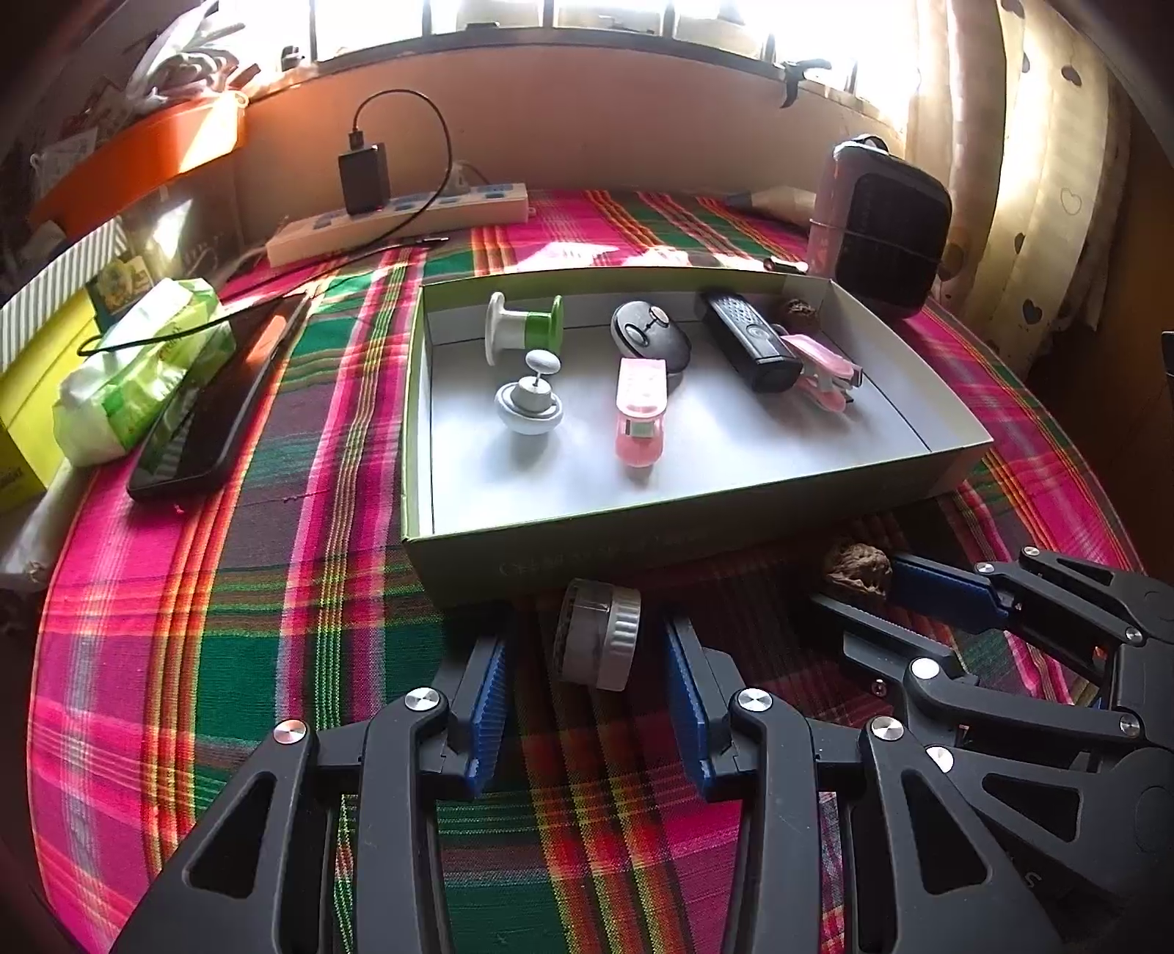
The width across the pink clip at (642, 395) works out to 15 millimeters.
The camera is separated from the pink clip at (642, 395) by 154 millimeters.
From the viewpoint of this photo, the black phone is 168 millimeters away.
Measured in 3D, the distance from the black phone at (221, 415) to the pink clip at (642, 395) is 200 millimeters.
